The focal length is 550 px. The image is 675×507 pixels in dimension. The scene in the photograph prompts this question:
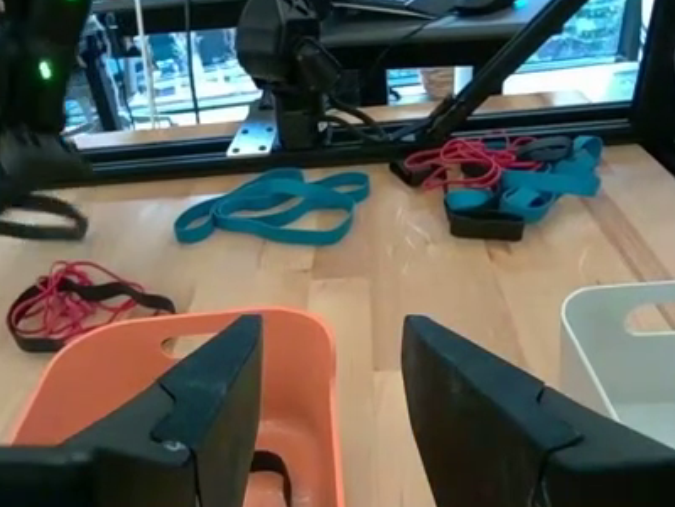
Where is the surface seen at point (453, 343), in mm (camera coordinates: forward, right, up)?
(93, 19, -15)

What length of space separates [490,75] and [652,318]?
281 mm

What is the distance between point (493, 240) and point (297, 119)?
0.248 metres

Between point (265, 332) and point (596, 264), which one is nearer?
point (265, 332)

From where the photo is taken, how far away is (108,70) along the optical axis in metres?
2.120

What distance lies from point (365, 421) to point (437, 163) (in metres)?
0.301

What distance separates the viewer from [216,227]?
51.4cm

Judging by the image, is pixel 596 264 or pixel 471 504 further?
pixel 596 264

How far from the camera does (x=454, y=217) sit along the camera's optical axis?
1.530 feet

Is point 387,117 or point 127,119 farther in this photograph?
point 127,119

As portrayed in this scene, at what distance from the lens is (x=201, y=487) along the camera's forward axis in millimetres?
61

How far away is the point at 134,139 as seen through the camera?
2.318 feet

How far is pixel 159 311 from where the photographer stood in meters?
0.414

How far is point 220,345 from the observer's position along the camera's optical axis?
8.8 centimetres

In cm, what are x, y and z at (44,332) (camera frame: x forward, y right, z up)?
(40.4, -22.7, -6.1)

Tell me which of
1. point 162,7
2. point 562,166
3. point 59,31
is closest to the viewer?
point 59,31

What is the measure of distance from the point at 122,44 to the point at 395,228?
773 millimetres

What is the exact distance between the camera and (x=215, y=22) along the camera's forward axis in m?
0.863

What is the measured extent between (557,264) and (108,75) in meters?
2.142

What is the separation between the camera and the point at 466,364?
0.277 feet

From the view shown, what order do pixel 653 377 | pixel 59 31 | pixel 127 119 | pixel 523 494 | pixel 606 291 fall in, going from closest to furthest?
pixel 523 494
pixel 606 291
pixel 653 377
pixel 59 31
pixel 127 119

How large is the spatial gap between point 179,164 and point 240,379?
1.854 feet

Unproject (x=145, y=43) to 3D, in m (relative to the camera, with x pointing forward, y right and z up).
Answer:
(0.885, -0.323, 0.354)
